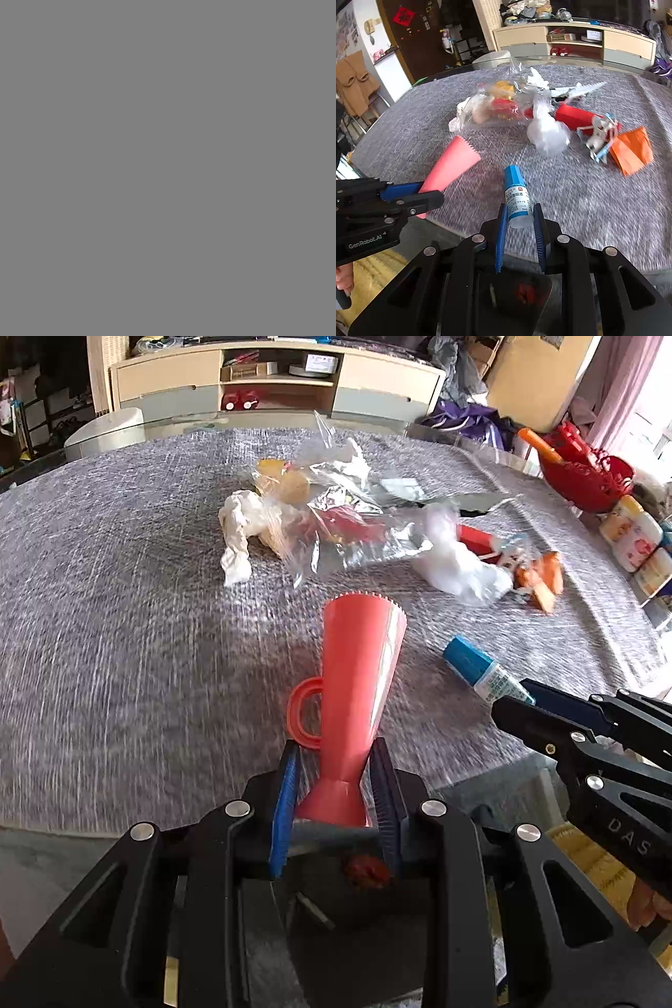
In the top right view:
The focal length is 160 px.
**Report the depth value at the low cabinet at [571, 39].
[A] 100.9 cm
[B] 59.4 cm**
A

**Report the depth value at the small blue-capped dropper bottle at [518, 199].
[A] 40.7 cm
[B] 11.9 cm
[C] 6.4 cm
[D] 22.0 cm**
B

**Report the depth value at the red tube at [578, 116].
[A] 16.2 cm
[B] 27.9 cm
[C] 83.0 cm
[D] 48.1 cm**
A

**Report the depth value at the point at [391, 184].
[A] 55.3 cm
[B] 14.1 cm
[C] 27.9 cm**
B

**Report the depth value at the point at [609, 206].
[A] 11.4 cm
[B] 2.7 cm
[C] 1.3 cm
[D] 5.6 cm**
A

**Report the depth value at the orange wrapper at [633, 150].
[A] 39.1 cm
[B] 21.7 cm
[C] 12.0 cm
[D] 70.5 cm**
C

